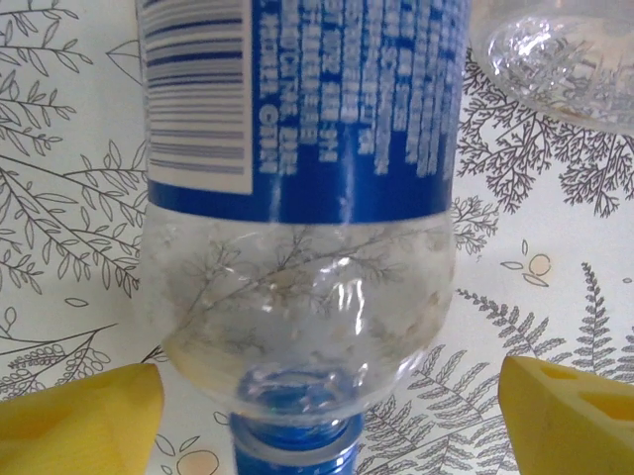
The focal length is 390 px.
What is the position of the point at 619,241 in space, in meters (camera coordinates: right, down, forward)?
(0.097, 0.001, 0.124)

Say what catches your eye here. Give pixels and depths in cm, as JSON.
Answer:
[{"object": "counter", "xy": [60, 198], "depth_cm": 10.0}, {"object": "blue-labelled bottle", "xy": [297, 286], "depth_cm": 6.9}]

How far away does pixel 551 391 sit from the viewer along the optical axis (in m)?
0.07

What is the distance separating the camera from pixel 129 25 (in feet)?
0.31

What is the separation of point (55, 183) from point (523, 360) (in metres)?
0.12

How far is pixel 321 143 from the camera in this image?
0.06 meters

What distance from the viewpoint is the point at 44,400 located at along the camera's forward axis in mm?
73

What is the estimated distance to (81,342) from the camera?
4.26 inches

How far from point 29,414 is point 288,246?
5.8 centimetres

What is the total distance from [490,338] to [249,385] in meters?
0.09

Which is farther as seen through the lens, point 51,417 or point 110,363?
point 110,363

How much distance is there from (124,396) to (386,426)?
84mm

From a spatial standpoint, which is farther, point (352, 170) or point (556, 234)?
point (556, 234)

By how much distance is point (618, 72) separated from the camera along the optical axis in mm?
111

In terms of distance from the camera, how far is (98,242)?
103mm

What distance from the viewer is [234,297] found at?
0.233 ft

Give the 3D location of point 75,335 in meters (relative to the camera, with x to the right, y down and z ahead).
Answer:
(-0.069, 0.028, 0.108)

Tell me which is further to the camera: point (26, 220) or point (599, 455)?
point (26, 220)
